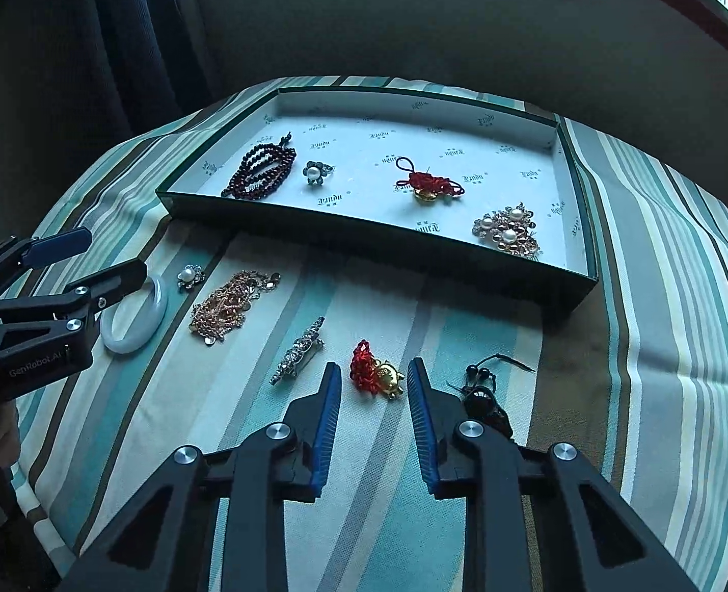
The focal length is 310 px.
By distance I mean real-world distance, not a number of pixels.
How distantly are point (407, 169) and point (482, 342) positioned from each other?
16.2 centimetres

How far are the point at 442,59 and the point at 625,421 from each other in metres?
0.728

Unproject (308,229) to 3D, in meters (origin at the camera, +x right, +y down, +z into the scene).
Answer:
(-0.035, -0.041, 0.190)

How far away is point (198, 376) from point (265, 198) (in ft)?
0.494

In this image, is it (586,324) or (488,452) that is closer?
(488,452)

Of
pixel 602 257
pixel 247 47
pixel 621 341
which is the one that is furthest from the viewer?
pixel 247 47

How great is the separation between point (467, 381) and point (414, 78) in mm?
714

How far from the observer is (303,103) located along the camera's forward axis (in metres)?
0.321

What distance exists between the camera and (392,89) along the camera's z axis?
11.05 inches

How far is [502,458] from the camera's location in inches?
2.44

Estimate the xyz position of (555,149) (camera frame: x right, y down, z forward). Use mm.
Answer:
(190, -147, 242)

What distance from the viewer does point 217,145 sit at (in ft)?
0.873

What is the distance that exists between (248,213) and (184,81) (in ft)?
2.703

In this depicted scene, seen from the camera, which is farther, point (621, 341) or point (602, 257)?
point (602, 257)

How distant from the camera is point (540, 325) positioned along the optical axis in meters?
0.161

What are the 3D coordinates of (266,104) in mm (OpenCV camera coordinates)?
(-119, -228, 309)

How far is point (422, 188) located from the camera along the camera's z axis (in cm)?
21.6

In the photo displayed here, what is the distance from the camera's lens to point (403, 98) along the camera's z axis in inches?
11.16

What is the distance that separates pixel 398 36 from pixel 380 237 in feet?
2.127

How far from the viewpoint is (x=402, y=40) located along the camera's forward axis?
0.519 m

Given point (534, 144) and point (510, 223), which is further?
point (534, 144)

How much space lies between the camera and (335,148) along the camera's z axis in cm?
27.4

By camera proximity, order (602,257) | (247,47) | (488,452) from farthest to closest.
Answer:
(247,47) > (602,257) > (488,452)
